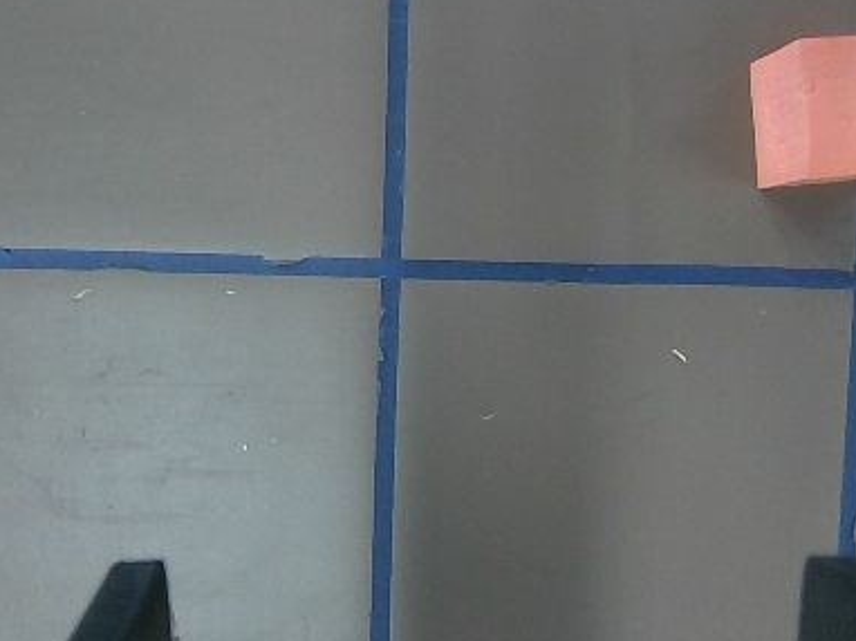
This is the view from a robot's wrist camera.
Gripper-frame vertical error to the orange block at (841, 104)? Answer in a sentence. The up/down offset of the orange block at (841, 104) from the tool axis, in the gripper's own frame, is 0.072 meters up.
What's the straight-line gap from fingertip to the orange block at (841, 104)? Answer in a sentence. Measured from the fingertips, the orange block at (841, 104) is 0.377 meters away.
